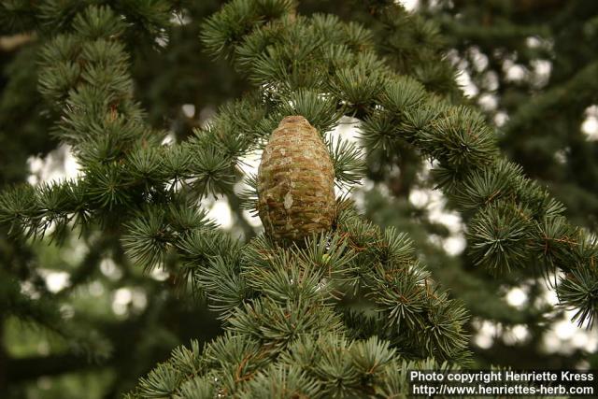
The estimated width of the pine cone at (295, 182) is 47 millimeters.
Lengthwise, the pine cone at (295, 182) comes in at around 77 millimeters.
